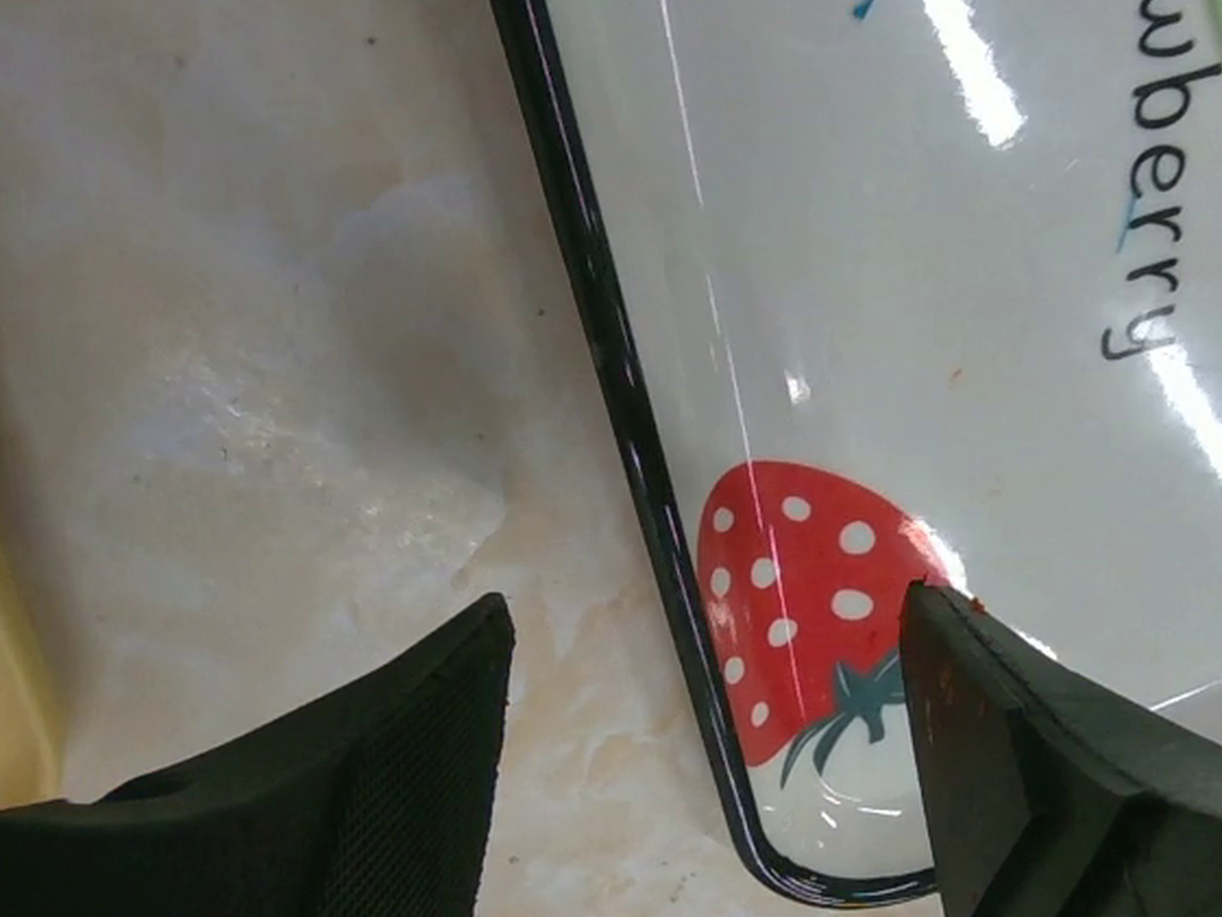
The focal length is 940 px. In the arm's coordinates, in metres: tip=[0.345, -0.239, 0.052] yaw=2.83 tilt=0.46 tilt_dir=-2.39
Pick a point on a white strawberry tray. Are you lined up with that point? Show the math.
White strawberry tray: at (1151, 347)
Spot straight below the gripper: (689, 536)
Error right in the image ~ 0.093 m
Error up in the image ~ 0.027 m
Image right, in the arm's axes = (cos(yaw), sin(yaw)) = (cos(2.83), sin(2.83)) = (-0.952, 0.307)
Image up, in the arm's axes = (-sin(yaw), cos(yaw)) = (-0.307, -0.952)
Move = error right * image right + error up * image up = 0.093 * (-0.952, 0.307) + 0.027 * (-0.307, -0.952) = (-0.097, 0.003) m
Goal = tip + move = (0.345, -0.239) + (-0.097, 0.003) = (0.248, -0.236) m
Length of the move = sqrt((-0.097)**2 + 0.003**2) = 0.097 m
Lined up (within 0.02 m)? 0.097 >= 0.02, so no
